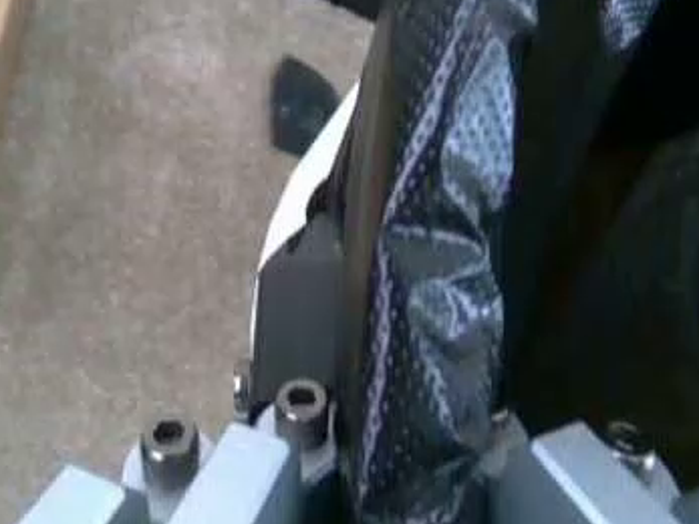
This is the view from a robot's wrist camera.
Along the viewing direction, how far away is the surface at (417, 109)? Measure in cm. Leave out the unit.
8.1
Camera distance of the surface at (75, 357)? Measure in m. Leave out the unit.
0.397
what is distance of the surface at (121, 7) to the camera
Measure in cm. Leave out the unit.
46.0
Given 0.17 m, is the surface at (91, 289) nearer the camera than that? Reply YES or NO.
NO
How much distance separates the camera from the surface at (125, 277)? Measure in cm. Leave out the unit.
42.2
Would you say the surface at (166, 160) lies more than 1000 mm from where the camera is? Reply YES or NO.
NO
